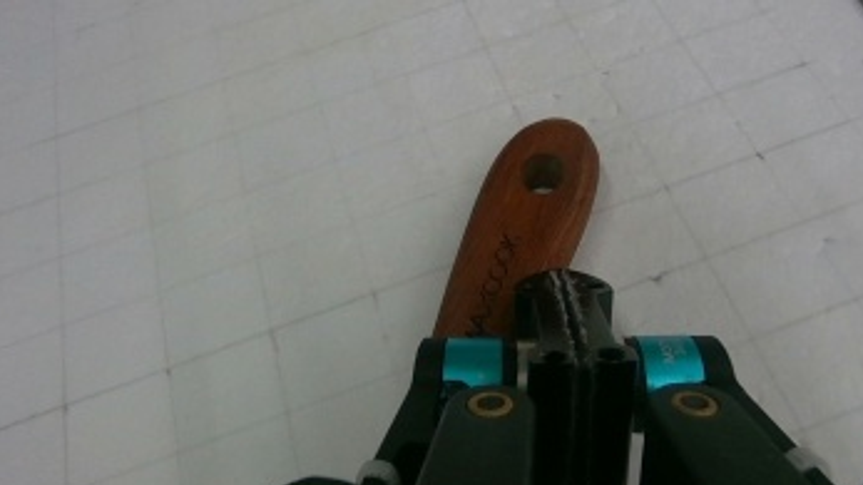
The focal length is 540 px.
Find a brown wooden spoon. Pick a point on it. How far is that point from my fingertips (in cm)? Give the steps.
Where the fingertips would meet: pixel (545, 329), depth ≈ 11.2 cm
Brown wooden spoon: pixel (530, 217), depth ≈ 9.8 cm
Ahead = object depth - fingertip depth = 9.8 - 11.2 = -1.4 cm
Right of the fingertips ≈ -0.4 cm
Down from the fingertips ≈ -2.1 cm
Straight-line distance = √(ahead² + right² + down²) = √((-1.4)² + (-0.4)² + (-2.1)²) = 2.6 cm
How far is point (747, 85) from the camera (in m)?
0.13
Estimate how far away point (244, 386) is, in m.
0.12
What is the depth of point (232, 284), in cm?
12.5
